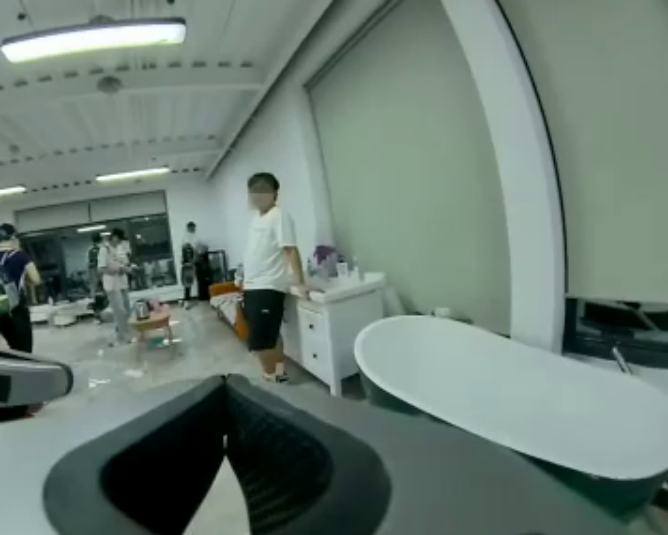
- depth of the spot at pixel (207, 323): 3.73 m
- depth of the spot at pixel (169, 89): 1.92 m
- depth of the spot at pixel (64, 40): 0.80 m
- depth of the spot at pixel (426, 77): 1.54 m
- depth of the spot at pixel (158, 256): 4.12 m
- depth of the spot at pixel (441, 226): 1.75 m
